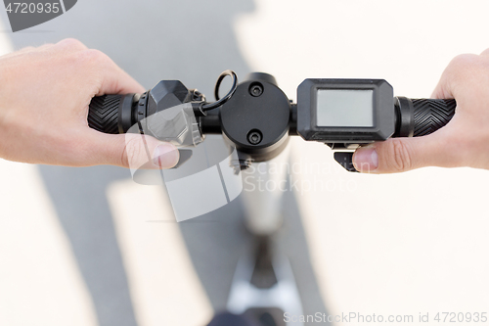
longest dimension the digital display screen
Report lengths in millimeters. 37 millimetres end to end.
longest dimension the black plastic casing
Report lengths in millimeters. 65 millimetres end to end.
In the real world, how wide is the black rubber grip at <431, 115>, in millimeters? About 26 millimetres.
Tell me the distance from the camera to the black rubber grip at <431, 115>. Report lengths in millimeters. Around 312 millimetres.
What is the distance between the camera and the digital display screen, in millimeters? It's roughly 269 millimetres from the lens.
